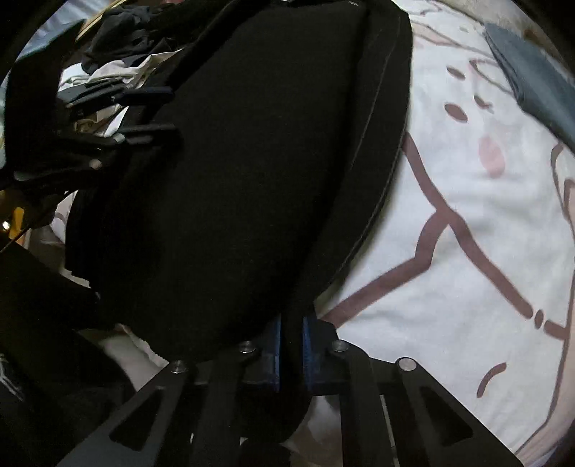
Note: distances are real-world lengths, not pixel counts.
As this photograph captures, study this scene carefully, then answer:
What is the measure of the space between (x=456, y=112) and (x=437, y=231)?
0.374 ft

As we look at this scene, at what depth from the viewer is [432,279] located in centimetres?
10.8

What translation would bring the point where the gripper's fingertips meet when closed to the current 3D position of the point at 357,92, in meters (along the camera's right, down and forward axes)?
(0.049, -0.152, 0.003)

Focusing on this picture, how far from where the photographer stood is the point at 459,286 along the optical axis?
10.1cm

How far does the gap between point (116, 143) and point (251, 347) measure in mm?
117

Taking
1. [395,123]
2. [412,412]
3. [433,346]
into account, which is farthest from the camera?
[395,123]

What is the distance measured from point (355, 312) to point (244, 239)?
0.251ft

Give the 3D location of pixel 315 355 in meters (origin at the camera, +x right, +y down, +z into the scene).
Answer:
(0.010, 0.042, 0.079)

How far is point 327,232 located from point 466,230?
0.091 meters

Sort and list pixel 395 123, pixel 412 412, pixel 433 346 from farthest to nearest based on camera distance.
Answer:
pixel 395 123 → pixel 433 346 → pixel 412 412

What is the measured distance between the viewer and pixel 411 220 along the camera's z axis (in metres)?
0.120

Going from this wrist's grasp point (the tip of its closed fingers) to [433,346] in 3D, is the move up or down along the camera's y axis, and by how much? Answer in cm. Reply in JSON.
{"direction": "down", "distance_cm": 2.1}

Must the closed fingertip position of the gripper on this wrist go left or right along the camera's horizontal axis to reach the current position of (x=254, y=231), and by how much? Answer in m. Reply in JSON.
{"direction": "left", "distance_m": 0.022}

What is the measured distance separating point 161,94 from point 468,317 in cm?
26.1

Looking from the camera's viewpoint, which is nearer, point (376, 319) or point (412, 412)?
point (412, 412)

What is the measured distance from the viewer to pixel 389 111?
0.124 meters

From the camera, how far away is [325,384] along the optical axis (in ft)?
0.215

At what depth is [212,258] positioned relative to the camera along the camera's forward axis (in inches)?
4.97

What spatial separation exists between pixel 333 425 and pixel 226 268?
118mm

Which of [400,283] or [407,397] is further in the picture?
[400,283]

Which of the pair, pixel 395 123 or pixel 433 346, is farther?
pixel 395 123

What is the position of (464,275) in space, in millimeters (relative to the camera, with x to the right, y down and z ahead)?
(104, 17, 101)

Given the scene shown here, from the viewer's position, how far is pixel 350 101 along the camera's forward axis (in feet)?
0.431

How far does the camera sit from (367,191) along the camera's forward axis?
11.9 cm

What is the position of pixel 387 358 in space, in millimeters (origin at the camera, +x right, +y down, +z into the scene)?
(56, 64, 106)

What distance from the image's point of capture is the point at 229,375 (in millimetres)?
63

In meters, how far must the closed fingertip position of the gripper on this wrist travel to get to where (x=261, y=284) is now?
0.025
